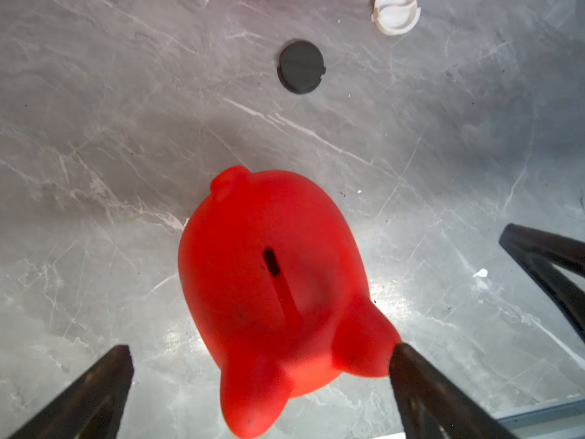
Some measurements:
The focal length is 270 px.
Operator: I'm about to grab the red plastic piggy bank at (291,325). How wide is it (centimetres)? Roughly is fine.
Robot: 8 centimetres
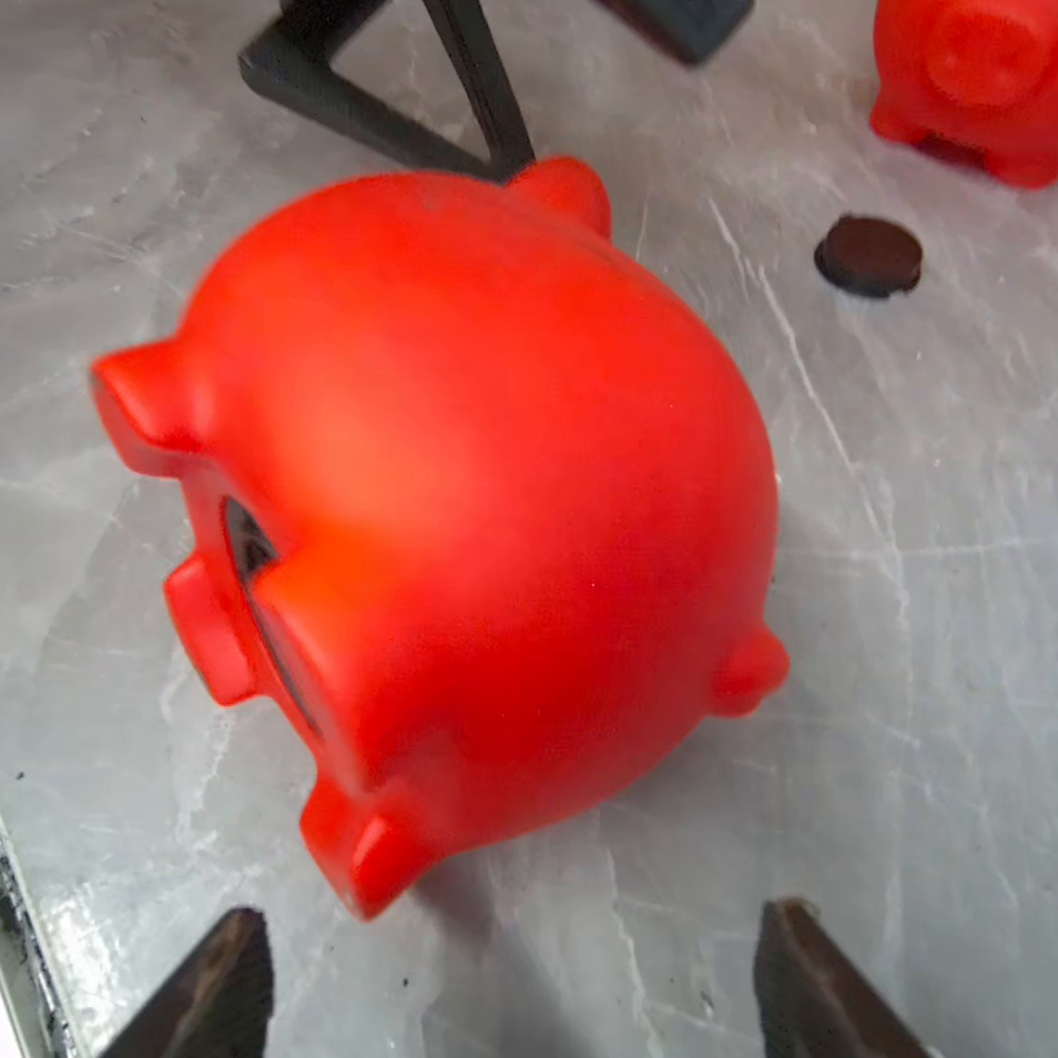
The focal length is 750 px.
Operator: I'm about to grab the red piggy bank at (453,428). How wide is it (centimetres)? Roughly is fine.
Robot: 11 centimetres
